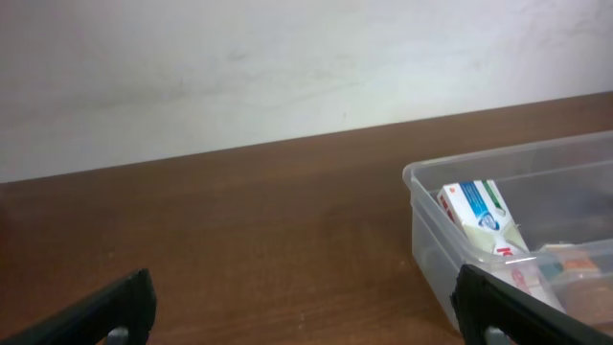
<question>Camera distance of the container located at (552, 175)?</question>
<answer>about 31.8 cm</answer>
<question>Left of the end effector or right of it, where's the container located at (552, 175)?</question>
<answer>right</answer>
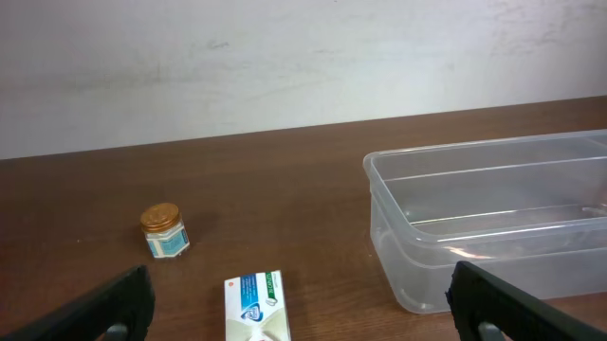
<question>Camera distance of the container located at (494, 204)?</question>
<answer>about 34.7 cm</answer>
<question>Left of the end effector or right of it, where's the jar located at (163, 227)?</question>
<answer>left</answer>
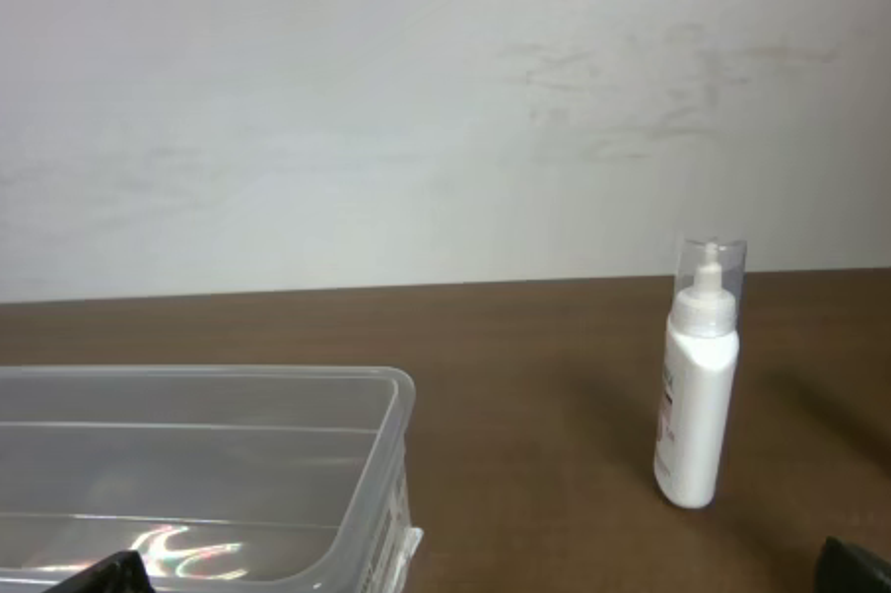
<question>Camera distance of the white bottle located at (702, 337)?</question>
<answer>about 29.3 cm</answer>
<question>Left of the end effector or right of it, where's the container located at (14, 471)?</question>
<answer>left</answer>
